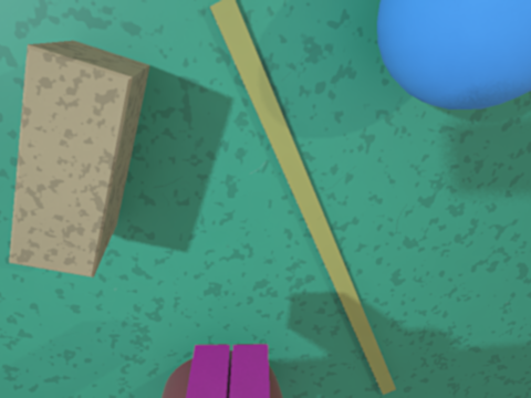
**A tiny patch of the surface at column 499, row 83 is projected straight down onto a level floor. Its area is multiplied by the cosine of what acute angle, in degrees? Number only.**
37

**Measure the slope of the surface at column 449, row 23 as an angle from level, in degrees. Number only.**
50

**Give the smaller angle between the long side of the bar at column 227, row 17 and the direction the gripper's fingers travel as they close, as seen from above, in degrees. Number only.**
67

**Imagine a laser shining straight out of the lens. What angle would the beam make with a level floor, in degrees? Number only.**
63

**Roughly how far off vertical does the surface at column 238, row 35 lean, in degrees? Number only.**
90

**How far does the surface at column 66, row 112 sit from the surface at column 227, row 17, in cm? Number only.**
6.3

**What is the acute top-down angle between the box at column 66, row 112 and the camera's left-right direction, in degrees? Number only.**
71

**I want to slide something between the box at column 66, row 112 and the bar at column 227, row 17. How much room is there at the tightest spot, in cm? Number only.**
2.8

